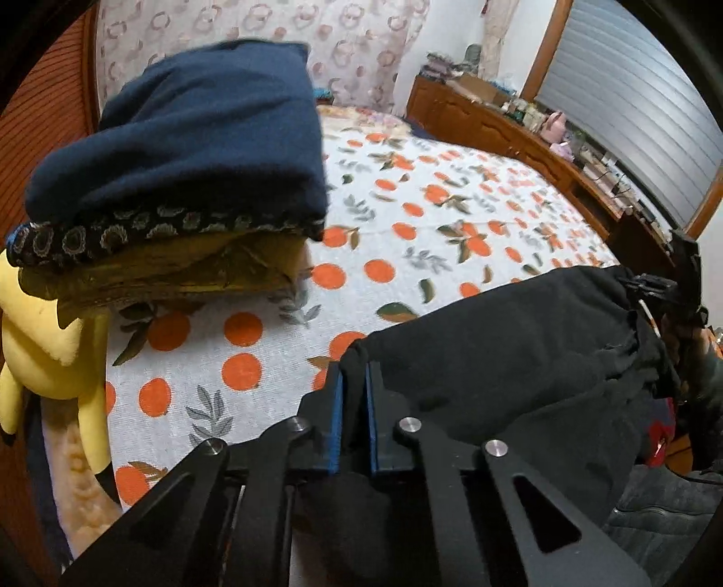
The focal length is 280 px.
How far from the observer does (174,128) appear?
0.250 ft

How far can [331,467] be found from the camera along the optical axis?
0.07 metres

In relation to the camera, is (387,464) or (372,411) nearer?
(387,464)

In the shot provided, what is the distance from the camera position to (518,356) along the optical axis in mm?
146

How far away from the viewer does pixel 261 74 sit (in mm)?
105

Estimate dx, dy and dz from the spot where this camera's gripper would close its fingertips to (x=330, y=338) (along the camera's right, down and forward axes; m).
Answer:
(-0.012, -0.018, 0.013)

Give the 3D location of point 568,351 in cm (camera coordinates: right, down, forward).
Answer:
(15.7, 3.4, 16.0)

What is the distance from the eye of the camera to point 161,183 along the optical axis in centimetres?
7.8

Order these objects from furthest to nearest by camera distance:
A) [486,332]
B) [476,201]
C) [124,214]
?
[476,201] > [486,332] > [124,214]

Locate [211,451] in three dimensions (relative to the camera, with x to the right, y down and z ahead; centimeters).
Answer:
(-4.0, 4.2, 6.4)

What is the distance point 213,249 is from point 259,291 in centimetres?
3.3

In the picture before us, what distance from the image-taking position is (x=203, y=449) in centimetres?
6.4

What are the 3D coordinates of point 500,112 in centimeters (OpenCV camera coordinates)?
(91.5, -121.1, 127.2)

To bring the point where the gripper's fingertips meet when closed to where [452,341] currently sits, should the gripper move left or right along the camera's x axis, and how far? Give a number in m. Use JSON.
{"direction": "right", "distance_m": 0.052}

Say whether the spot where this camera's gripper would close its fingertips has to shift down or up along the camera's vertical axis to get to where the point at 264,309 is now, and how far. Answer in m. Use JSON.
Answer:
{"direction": "up", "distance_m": 0.033}

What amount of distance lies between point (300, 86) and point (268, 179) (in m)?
0.07

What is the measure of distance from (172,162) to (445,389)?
154 millimetres

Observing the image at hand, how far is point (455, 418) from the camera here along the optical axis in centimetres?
11.9

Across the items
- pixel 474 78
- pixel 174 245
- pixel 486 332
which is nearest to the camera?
pixel 174 245

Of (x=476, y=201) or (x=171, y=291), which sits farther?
(x=476, y=201)

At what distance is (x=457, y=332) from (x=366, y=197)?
139 millimetres

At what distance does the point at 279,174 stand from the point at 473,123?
1.82 m

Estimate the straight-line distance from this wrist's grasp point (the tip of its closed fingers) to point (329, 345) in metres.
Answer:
0.02

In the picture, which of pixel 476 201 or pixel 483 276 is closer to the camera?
pixel 483 276

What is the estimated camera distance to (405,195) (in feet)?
0.79

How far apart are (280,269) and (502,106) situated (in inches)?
77.39

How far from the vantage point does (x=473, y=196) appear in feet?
0.90
